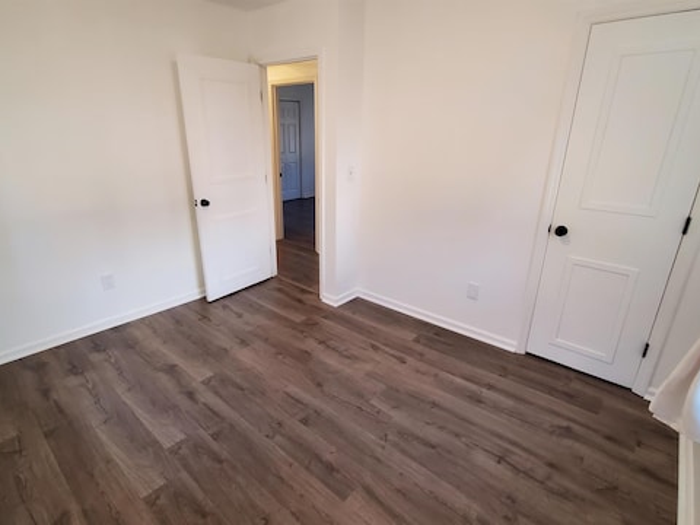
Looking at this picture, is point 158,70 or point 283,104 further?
point 283,104

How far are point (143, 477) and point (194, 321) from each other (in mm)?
1490

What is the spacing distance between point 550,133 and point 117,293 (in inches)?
130

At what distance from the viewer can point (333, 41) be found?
274cm

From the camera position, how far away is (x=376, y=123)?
300 centimetres

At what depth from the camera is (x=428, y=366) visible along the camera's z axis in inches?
99.9

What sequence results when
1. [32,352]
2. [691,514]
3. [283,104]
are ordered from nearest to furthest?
[691,514] < [32,352] < [283,104]

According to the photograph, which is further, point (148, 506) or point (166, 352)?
point (166, 352)

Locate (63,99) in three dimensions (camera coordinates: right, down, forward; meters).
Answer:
(-1.88, -1.06, 2.37)

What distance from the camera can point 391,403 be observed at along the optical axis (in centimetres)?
219

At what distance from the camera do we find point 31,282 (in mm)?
2473

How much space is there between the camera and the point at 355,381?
237cm

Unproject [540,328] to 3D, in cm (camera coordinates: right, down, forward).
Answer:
(129, 45, 258)

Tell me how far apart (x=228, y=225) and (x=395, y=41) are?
2.03 m

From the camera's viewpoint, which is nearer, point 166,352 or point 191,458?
point 191,458

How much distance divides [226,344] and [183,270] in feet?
3.28

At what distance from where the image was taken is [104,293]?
2855 millimetres

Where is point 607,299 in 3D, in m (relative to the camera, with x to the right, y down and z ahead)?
(1.55, 0.23, 2.30)

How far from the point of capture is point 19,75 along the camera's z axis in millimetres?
2193

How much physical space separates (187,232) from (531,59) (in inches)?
113

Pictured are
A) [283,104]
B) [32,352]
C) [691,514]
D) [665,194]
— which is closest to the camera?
[691,514]

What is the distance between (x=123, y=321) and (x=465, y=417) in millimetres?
2679

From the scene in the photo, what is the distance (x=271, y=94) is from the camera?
471cm
